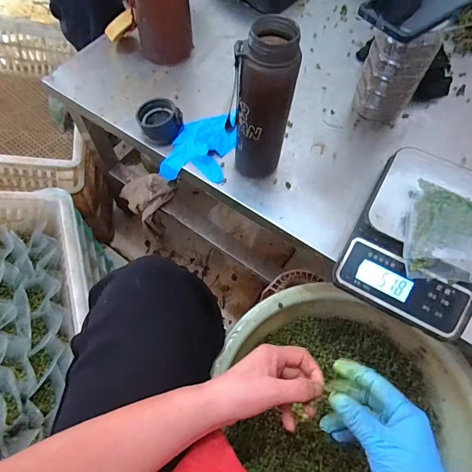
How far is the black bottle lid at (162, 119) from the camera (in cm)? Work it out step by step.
Opposite edges: (160, 98), (160, 146)
Real size: about 7.3 cm
Size in pixels = 146 - 98 = 48 px
Focal length: about 360 px
Depth = focal length * real size / size in pixels = 360 * 7.3 / 48 = 54.8 cm
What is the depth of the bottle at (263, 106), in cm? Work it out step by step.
Opposite edges: (268, 14), (269, 176)
Real size: about 19.7 cm
Size in pixels = sqrt((269 - 268)^2 + (176 - 14)^2) = 162 px
Depth = focal length * real size / size in pixels = 360 * 19.7 / 162 = 43.8 cm
